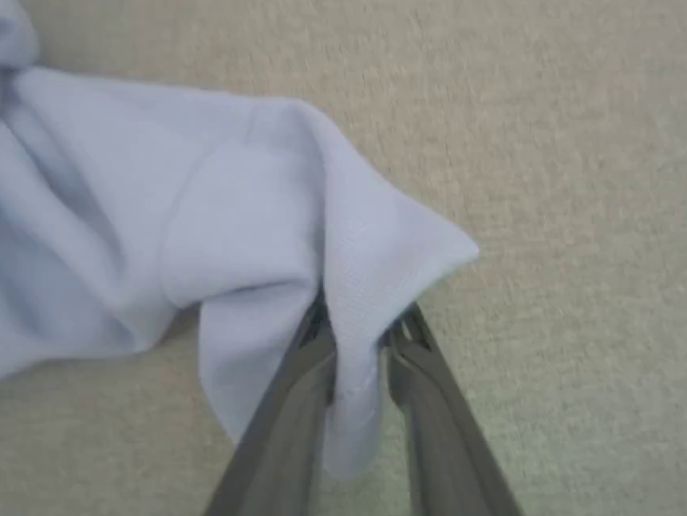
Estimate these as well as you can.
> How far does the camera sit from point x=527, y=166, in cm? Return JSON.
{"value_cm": 13.7}
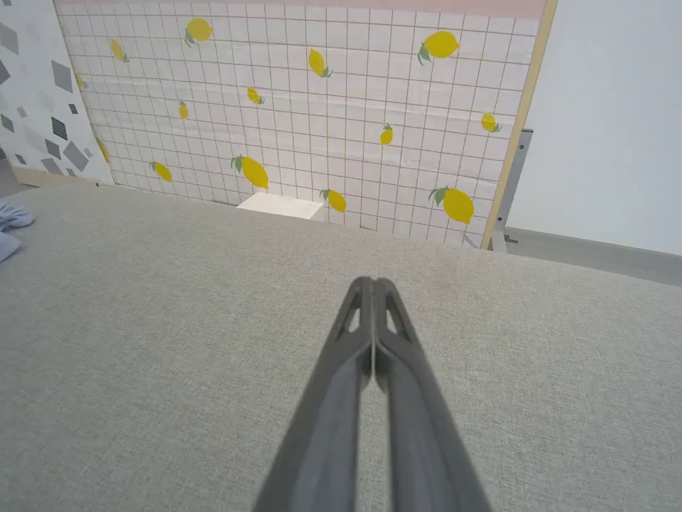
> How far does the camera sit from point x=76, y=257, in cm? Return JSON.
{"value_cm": 38.3}
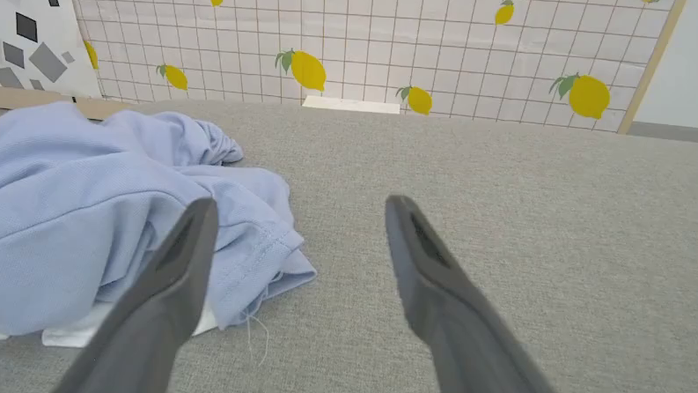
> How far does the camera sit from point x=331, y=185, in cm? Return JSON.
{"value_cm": 34.7}
